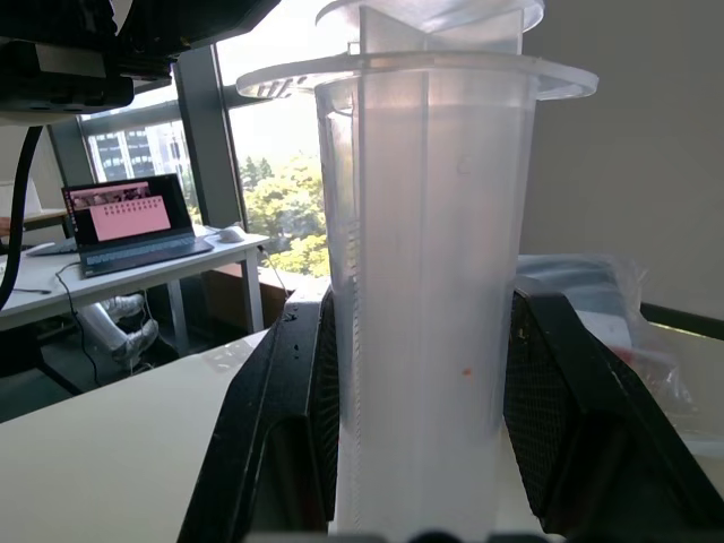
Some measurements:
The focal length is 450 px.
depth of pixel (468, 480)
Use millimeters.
approx. 89 millimeters

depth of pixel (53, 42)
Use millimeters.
approx. 120 millimeters

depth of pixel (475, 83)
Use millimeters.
approx. 66 millimeters

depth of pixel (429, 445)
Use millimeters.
approx. 84 millimeters

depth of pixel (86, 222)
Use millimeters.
approx. 1004 millimeters

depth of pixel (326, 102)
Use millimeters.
approx. 73 millimeters

